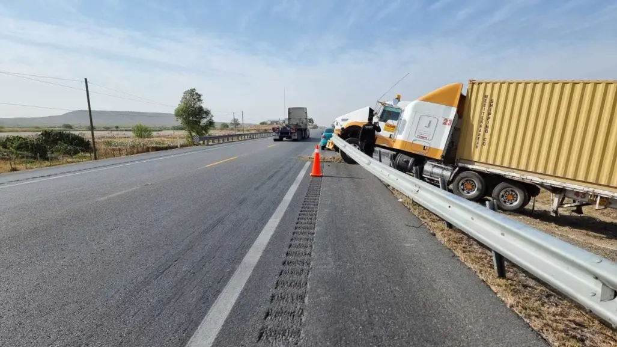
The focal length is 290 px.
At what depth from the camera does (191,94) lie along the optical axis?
43.9m

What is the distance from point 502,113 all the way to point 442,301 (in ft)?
21.8

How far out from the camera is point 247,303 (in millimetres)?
2498

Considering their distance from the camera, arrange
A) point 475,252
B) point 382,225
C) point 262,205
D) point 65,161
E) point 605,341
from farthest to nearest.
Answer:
point 65,161 → point 262,205 → point 382,225 → point 475,252 → point 605,341

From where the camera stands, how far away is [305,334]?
2.13m

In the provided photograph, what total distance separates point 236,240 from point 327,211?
76.4 inches

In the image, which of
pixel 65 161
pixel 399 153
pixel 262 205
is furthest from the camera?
pixel 65 161

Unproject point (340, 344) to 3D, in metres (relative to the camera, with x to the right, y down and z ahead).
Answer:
(0.22, 1.21, 2.04)

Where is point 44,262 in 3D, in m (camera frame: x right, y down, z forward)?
(-2.95, 0.99, 3.23)

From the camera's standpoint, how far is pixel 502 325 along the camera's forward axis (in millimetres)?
2260

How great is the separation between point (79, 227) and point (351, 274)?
415cm

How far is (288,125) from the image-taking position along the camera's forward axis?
2950 centimetres

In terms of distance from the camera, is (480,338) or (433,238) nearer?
(480,338)

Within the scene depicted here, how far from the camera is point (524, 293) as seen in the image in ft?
8.82

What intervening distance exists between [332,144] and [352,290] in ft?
43.4

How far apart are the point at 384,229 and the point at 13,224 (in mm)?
5748

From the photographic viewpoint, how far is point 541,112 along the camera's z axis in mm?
6699

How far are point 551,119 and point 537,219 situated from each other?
238cm

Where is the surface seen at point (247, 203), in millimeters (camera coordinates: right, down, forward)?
(-1202, 595, 5727)

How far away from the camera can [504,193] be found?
7.44 meters

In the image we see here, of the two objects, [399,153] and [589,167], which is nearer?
[589,167]

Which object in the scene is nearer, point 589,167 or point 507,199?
point 589,167

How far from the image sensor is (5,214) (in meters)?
4.97
